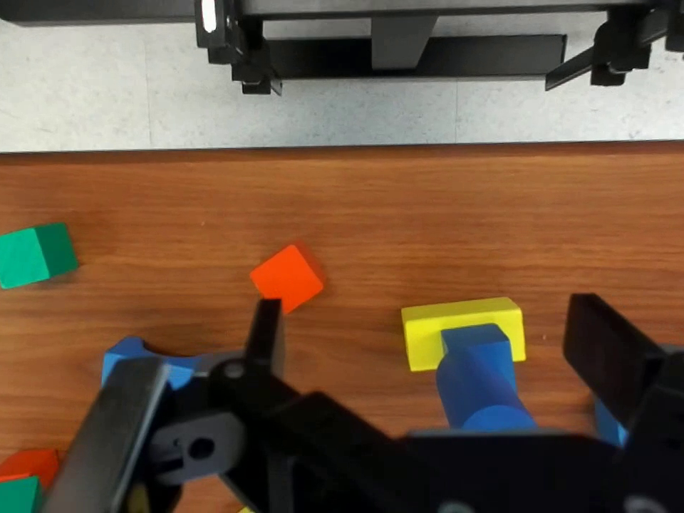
### Which object has the greater depth, point (313, 43) or point (70, 323)?
point (313, 43)

### camera to point (153, 321) distance pls
Use centimetres. No need to be exact. Digits only.
32

### At what distance from the camera does point (246, 382) appear? Use centimetres. No need to be exact. Digits only.
11

### For this photo, is point (516, 182) or point (370, 140) closer to the camera?
point (516, 182)

### Range to point (324, 77)? Use centimetres. No need to be exact. Digits only.
101

### I want to know how far point (153, 321) is from point (324, 77). Use centimetres. No need to be exact. Digits only.
79

### how far is point (246, 382) from point (516, 182) in real life
Use centimetres. No need to be exact. Digits only.
22

